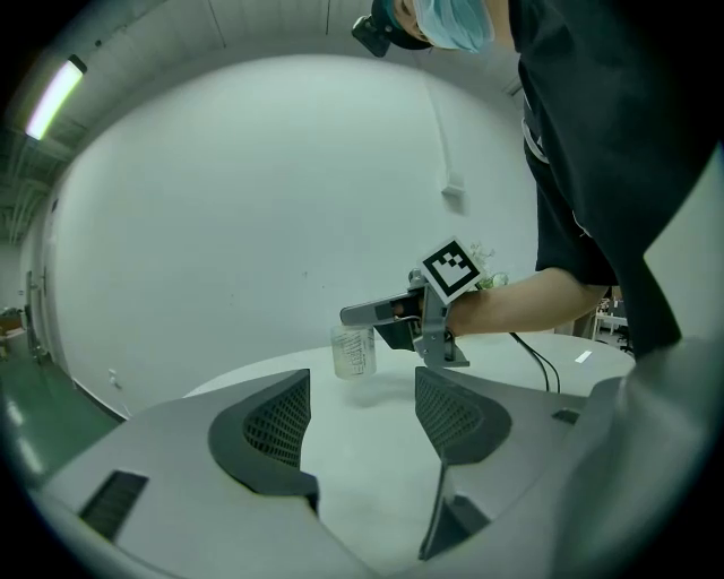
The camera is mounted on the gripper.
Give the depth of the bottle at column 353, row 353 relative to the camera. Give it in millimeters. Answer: 226 millimeters
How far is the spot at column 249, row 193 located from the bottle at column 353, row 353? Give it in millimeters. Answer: 596 millimeters
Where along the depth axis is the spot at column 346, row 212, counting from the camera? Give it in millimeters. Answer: 523 millimeters
